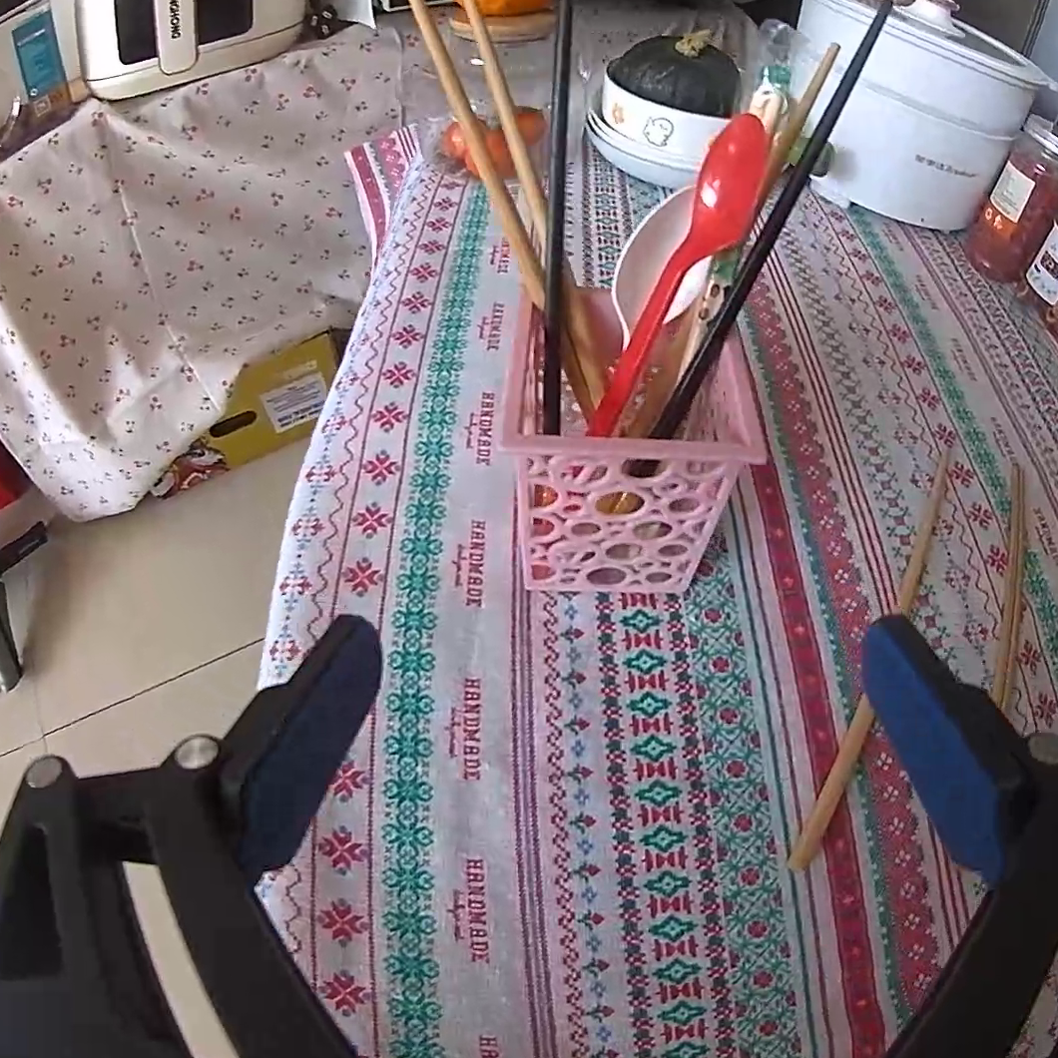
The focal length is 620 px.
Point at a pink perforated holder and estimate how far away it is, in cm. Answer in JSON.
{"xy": [598, 526], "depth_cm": 20.9}
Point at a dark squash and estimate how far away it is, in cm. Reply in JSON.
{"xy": [682, 72], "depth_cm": 38.3}
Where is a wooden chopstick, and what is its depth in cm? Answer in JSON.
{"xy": [831, 793], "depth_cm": 20.0}
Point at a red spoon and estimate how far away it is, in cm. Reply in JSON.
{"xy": [737, 157], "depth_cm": 16.3}
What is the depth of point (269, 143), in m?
0.44
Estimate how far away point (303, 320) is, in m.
0.56
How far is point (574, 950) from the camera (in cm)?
15.9
